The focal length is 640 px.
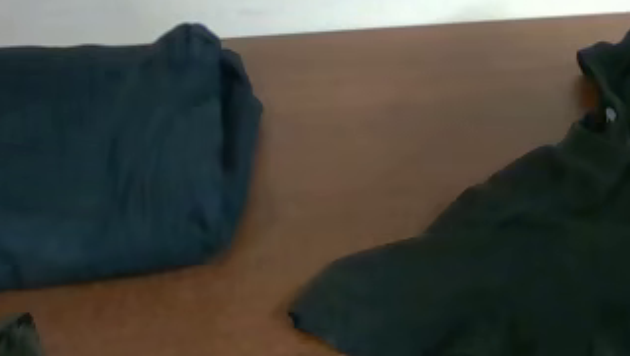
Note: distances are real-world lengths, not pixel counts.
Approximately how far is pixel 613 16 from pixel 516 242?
361 mm

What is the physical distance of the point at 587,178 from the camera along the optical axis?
387 mm

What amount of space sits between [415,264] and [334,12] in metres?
0.332

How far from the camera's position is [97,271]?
0.345 meters

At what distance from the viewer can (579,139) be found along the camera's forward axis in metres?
0.415

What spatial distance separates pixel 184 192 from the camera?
0.363m

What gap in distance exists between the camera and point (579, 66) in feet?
1.648

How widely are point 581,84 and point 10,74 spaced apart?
43.4 cm

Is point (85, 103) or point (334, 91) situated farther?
point (334, 91)

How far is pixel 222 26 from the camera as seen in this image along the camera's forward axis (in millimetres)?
609

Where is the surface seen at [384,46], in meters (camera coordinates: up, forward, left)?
(0.120, 0.573, -0.063)

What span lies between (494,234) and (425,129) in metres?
0.122

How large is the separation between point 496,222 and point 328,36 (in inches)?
11.81

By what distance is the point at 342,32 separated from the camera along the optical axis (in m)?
0.608

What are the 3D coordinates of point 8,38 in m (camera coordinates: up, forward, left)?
(0.132, 0.612, 0.287)

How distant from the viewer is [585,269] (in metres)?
0.329

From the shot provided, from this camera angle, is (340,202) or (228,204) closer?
(228,204)

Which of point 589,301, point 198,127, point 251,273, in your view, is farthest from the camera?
point 198,127

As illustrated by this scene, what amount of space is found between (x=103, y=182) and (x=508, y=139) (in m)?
0.264

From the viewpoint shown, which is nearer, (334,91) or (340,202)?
(340,202)

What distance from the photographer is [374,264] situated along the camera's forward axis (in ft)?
1.133

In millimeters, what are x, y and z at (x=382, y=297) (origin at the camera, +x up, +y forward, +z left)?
(-59, 326, -34)

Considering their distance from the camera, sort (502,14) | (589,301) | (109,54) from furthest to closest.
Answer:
(502,14), (109,54), (589,301)
